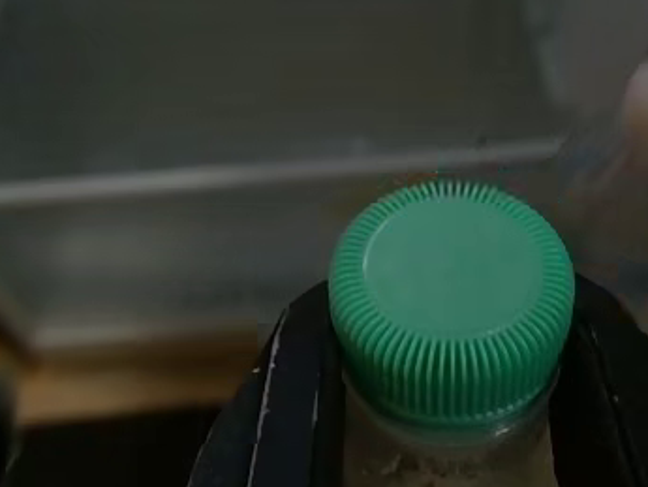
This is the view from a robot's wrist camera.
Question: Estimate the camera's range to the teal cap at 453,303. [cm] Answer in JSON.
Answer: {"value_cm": 8.5}

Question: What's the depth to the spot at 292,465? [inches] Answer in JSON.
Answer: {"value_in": 2.8}

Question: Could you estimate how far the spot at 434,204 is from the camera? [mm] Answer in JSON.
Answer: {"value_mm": 96}

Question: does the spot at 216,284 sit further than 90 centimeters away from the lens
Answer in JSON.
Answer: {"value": false}

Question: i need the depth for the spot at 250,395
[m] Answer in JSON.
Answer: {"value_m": 0.082}

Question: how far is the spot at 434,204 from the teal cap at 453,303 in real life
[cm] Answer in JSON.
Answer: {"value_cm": 1.7}

